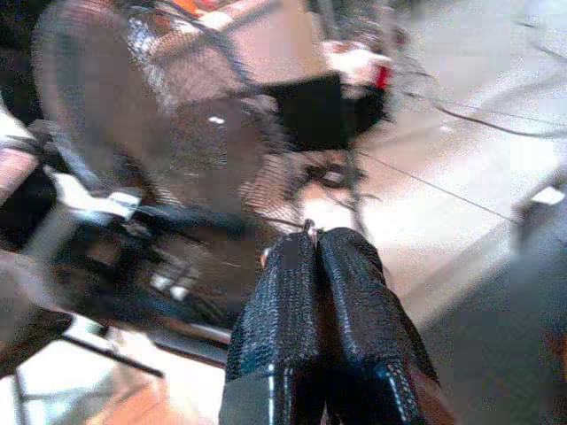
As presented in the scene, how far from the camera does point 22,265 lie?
0.576ft

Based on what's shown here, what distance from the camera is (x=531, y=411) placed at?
10.93 inches

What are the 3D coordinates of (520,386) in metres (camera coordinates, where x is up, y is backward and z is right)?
(-0.145, -0.293, 0.194)

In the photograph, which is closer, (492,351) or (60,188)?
(60,188)

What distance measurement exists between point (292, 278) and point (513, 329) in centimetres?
34.6

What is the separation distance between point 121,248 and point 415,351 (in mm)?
165

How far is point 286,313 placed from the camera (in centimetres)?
6.1

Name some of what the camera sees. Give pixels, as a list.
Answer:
- keys (306, 228)

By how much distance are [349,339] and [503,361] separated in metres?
0.329

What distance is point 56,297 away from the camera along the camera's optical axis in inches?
6.95

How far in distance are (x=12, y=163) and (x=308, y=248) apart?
0.160m

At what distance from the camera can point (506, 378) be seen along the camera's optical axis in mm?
301

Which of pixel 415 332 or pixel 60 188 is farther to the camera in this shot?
pixel 60 188

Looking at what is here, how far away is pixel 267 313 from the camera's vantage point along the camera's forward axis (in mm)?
62

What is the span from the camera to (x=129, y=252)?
187 mm

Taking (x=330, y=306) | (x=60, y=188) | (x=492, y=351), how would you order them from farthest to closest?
(x=492, y=351) > (x=60, y=188) > (x=330, y=306)

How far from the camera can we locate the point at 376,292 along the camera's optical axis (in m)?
0.068

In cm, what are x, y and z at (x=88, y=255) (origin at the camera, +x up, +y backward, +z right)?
(-2.3, -17.6, -9.8)
